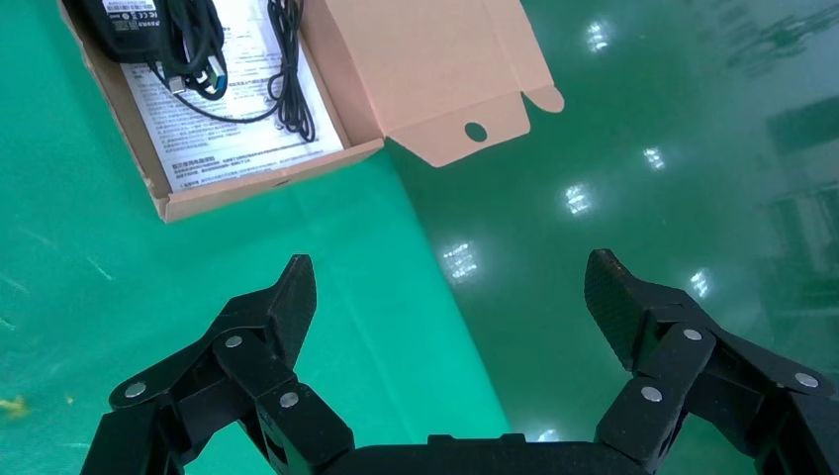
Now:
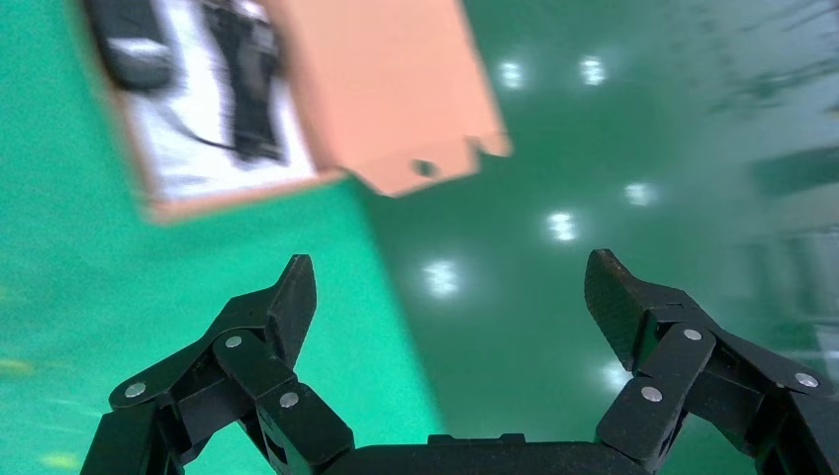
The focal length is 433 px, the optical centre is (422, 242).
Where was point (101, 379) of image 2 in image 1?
hidden
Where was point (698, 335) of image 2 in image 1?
on the gripper
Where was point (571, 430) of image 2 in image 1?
hidden
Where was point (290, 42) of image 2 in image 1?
out of view
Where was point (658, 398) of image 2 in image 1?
on the gripper
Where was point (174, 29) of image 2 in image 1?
out of view
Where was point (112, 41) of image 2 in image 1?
out of view
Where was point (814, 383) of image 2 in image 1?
on the gripper
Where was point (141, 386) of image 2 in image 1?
on the gripper
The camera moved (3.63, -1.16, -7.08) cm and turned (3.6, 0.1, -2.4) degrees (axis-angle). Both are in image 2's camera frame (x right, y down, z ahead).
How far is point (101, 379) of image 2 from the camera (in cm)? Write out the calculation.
In image 1: hidden, so can't triangulate
Depth ≈ 34.2 cm
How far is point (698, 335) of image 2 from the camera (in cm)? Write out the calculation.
In image 1: it moves with the camera, so can't triangulate
Depth ≈ 9.8 cm
